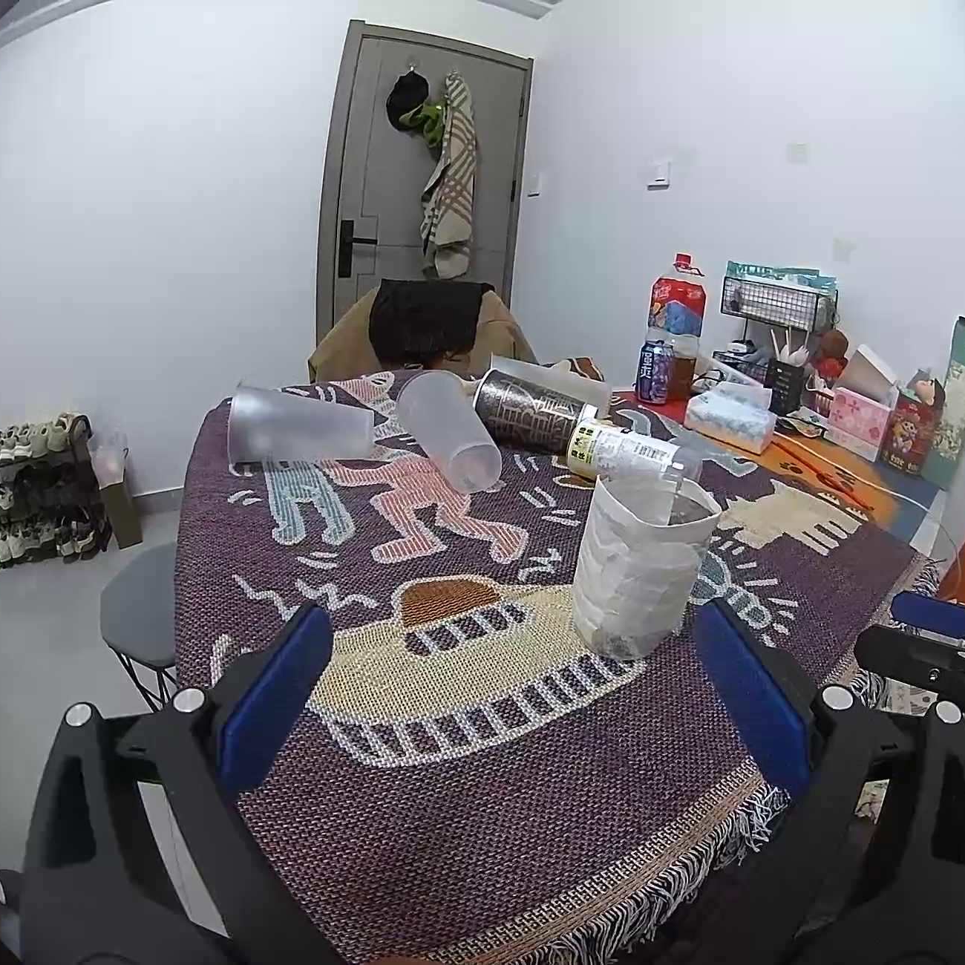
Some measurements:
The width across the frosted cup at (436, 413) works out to 0.066 m.
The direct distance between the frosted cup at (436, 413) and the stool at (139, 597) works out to 0.745 m.
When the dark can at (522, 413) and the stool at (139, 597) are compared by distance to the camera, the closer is the dark can.
